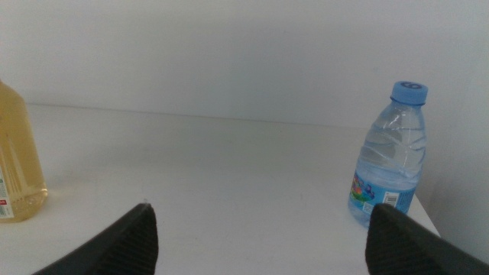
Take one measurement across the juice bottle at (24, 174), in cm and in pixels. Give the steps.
Physical span ≈ 12.9 cm
Endpoints: (24, 101), (24, 220)
Apparent span = 220 − 101 = 119 px
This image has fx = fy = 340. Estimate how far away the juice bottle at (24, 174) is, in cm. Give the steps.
Distance from the camera = focal length × physical span / apparent span = 340 × 12.9 / 119 = 36.9 cm
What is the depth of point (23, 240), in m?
0.351
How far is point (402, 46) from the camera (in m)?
0.573
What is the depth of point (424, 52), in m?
0.576
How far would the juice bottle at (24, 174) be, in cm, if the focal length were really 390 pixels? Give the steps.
Distance from the camera = focal length × physical span / apparent span = 390 × 12.9 / 119 = 42.3 cm
